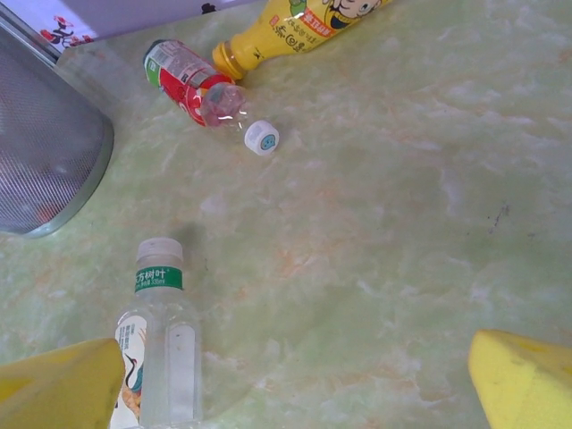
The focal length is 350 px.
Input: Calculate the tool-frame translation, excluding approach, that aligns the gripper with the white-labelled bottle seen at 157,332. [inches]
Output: Move the gripper 4.1in left and 4.9in down.
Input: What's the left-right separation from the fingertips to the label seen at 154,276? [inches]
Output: 4.6in left, more or less.
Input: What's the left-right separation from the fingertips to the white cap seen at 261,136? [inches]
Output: 1.1in left, more or less.
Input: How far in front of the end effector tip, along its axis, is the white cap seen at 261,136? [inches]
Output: I'd say 10.1in.
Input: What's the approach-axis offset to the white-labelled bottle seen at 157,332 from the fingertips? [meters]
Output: Something like 0.137m.
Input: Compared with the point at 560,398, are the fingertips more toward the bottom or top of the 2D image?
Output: The fingertips are nearer the top of the 2D image than the point at 560,398.
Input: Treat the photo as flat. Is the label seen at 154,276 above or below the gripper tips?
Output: In the photo, the label seen at 154,276 is above the gripper tips.
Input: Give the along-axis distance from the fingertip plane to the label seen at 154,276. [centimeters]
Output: It's 17.8cm.
